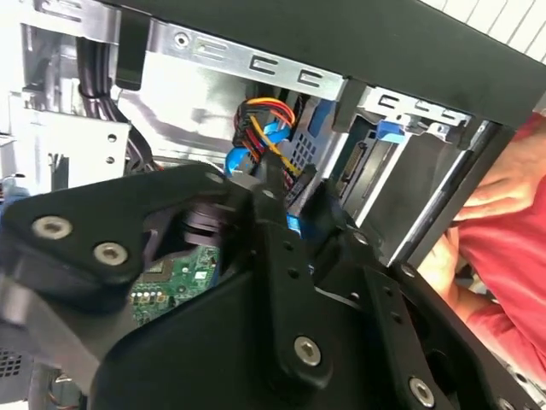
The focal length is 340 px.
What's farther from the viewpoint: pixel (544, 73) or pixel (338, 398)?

Pixel (544, 73).

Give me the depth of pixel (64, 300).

Around 2.5 inches.

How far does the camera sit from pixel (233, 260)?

Around 4.1 inches.

